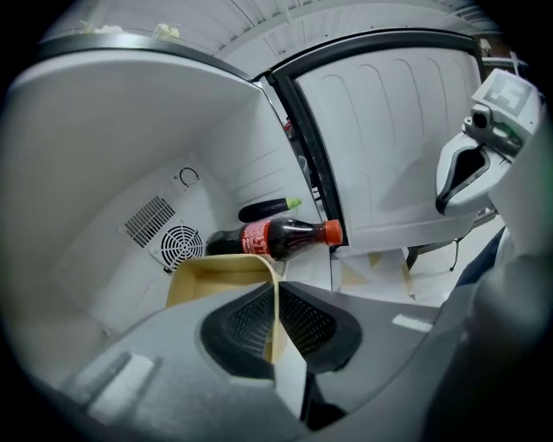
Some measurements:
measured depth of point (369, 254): 338 millimetres
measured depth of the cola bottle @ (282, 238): 156 millimetres
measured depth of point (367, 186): 234 millimetres
